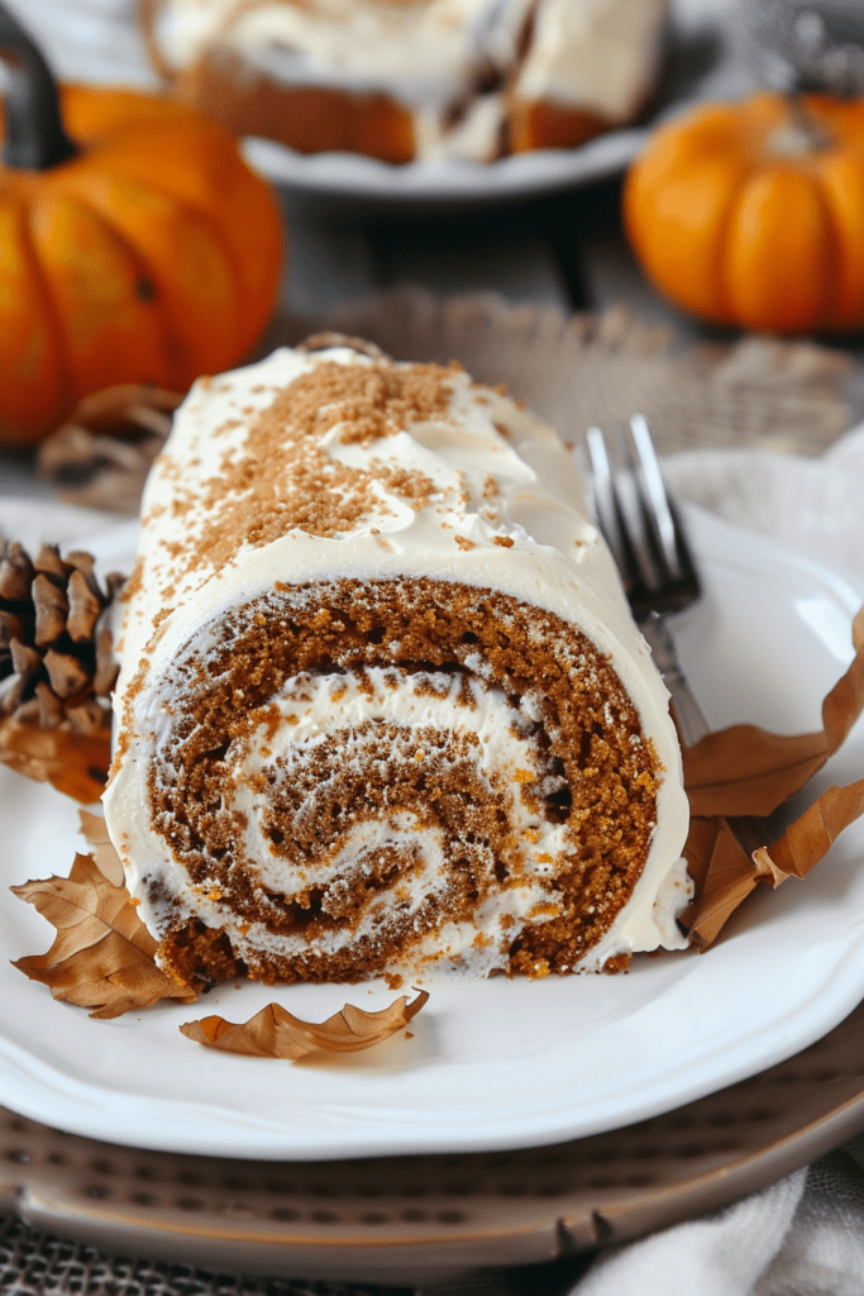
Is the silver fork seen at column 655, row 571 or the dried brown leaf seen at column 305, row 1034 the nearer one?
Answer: The dried brown leaf, it seems.
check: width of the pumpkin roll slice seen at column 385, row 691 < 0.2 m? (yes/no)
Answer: yes
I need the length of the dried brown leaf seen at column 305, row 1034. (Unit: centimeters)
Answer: 3.6 cm end to end.
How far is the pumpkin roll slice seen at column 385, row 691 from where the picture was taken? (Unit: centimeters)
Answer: Roughly 31.2 cm.
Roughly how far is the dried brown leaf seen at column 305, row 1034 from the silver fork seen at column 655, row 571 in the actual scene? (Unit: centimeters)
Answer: About 13.3 cm apart.
